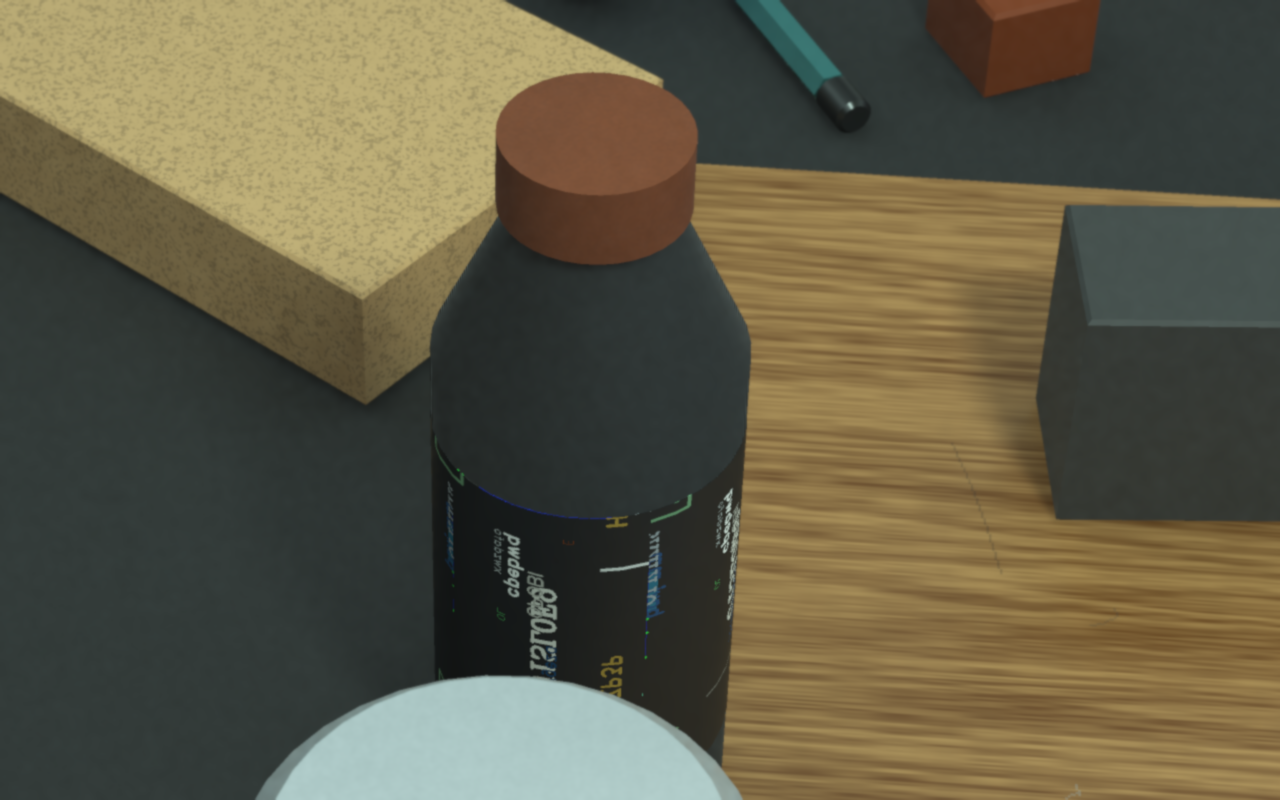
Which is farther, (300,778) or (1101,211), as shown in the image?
(1101,211)

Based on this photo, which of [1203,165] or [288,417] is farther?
[1203,165]

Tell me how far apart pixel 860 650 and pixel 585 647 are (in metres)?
0.089

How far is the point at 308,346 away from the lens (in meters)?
0.634

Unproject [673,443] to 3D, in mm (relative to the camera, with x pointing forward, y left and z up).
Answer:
(489, -5, -7)

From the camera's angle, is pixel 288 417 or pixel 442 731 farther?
pixel 288 417

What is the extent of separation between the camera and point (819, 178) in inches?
27.21

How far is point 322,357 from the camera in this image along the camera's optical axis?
2.076ft

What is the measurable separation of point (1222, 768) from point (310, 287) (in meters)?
0.196

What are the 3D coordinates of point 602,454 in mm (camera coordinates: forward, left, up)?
(486, 6, -8)

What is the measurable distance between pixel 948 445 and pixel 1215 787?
0.096m

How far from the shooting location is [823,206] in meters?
0.684

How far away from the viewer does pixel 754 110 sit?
712 millimetres

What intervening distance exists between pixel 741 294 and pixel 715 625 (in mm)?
146

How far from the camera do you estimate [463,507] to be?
19.90 inches

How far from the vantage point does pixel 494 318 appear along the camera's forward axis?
0.486 m

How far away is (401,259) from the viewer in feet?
2.040

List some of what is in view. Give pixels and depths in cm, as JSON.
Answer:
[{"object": "bottle", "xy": [591, 415], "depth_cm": 48.4}]
